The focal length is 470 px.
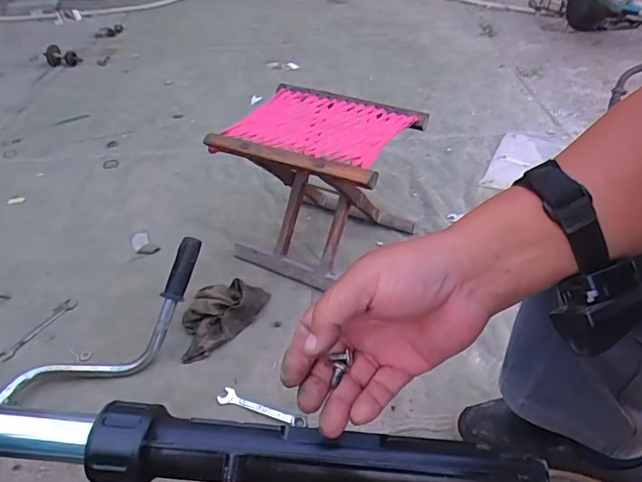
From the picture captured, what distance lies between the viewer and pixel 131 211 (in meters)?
1.17

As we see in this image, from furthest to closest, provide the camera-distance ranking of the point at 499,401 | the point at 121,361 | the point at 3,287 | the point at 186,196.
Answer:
the point at 186,196 > the point at 3,287 > the point at 121,361 > the point at 499,401

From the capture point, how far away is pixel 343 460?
0.30 meters

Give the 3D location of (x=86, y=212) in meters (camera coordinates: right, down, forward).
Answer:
(-0.573, -0.070, 1.161)

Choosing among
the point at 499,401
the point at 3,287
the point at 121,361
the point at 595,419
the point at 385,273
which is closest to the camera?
the point at 385,273

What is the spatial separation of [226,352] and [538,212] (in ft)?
2.14

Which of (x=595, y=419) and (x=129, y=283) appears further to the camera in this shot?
(x=129, y=283)

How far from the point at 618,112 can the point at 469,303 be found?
0.16 metres

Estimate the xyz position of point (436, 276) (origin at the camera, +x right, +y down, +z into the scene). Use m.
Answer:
(0.068, 0.021, 0.272)

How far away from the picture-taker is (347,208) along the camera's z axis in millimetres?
928

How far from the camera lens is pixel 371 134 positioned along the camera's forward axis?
31.15 inches

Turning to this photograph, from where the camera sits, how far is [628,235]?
277 mm

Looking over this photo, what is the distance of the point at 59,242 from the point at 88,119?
675 millimetres

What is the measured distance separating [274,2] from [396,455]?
2.06m

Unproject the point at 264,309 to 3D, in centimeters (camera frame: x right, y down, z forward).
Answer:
(-10.7, 13.0, 88.8)

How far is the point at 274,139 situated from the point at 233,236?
13.32 inches

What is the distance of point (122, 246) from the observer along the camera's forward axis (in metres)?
1.07

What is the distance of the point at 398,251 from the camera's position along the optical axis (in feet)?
0.93

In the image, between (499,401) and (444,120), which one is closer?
(499,401)

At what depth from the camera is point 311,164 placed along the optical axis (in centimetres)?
73.7

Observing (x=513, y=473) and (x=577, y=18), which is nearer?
(x=513, y=473)

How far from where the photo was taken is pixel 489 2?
1966 millimetres

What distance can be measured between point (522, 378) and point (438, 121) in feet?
3.29
